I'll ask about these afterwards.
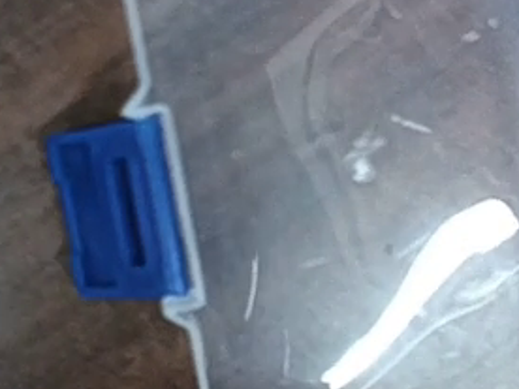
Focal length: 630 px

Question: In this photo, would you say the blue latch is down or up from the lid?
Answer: Down.

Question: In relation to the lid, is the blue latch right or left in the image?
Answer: Left.

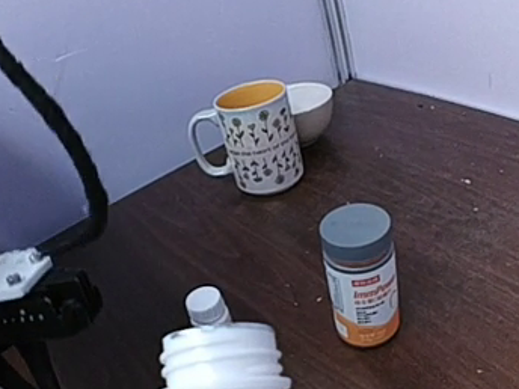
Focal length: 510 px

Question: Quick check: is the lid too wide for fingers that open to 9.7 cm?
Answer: No.

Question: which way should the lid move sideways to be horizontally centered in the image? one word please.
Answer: Left.

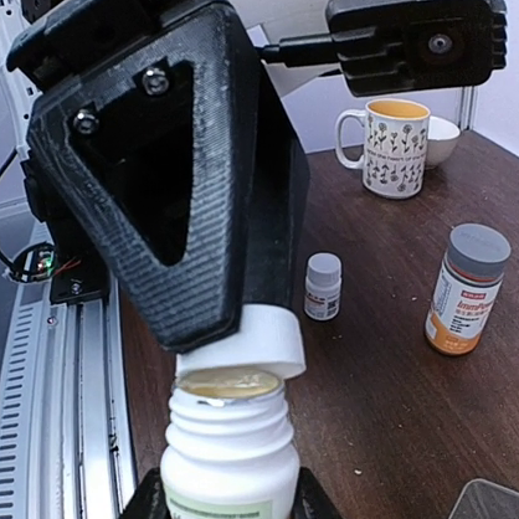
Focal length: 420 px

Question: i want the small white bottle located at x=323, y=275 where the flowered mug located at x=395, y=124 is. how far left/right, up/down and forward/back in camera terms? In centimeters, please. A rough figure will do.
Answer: 13 cm right / 18 cm up / 12 cm forward.

